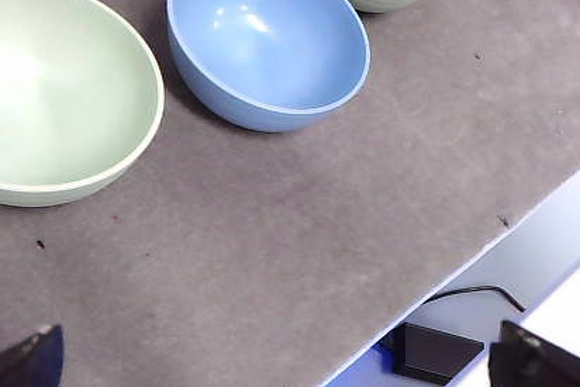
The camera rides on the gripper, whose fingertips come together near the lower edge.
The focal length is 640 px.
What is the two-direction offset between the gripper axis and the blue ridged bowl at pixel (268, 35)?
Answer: Move the gripper 0.4 in left and 1.2 in up.
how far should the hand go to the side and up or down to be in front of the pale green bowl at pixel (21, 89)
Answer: That's 6.1 in left and 0.3 in up.
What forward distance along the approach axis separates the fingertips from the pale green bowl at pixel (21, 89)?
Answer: 11.0 in from the fingertips.
